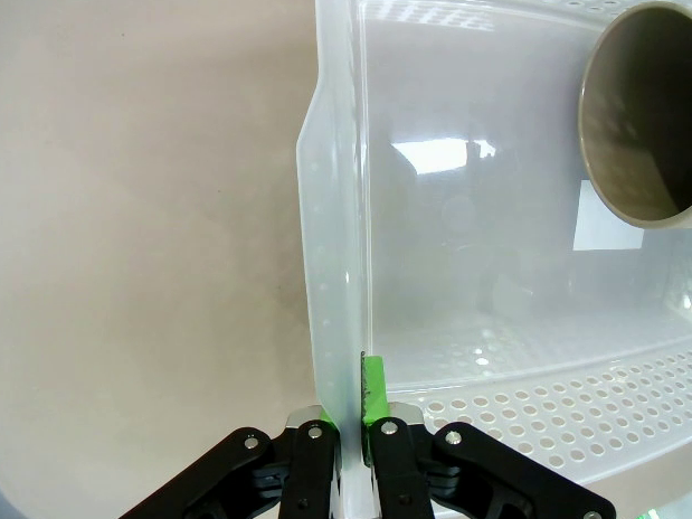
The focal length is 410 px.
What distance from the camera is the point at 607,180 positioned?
166 mm

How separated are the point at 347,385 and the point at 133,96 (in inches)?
6.09

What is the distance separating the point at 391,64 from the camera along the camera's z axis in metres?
0.157

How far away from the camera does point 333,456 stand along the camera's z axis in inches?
3.61

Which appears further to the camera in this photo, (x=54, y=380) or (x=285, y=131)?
(x=54, y=380)

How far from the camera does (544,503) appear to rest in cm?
6.7

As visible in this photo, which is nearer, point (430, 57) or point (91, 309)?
point (430, 57)

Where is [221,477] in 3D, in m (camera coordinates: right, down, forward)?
(-0.029, 0.050, 0.082)

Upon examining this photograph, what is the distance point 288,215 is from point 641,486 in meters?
0.390

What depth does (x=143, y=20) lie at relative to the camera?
0.145 metres

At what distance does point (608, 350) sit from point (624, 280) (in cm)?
4.6

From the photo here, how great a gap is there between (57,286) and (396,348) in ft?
0.639

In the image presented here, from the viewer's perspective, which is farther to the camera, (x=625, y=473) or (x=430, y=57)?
(x=625, y=473)

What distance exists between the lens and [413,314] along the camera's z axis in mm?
198

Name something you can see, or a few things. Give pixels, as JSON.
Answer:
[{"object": "basket", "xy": [332, 246]}]

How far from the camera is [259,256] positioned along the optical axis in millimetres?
185

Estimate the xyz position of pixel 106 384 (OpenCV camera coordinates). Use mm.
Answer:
(-150, 78, 216)

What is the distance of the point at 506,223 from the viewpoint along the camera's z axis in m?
0.182
